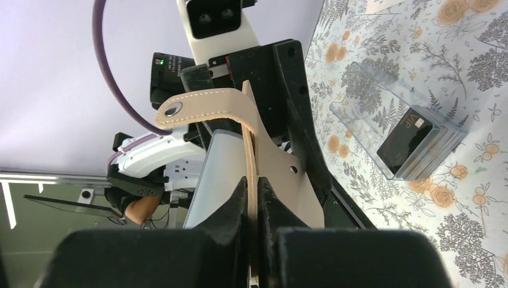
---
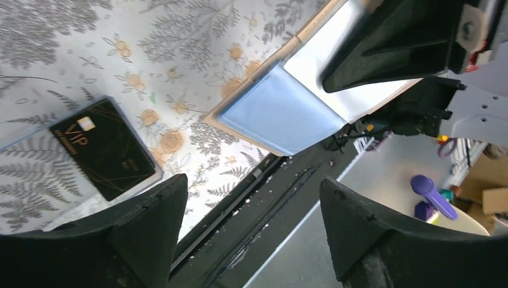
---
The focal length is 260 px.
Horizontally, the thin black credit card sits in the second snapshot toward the left.
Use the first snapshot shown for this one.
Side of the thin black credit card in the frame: right.
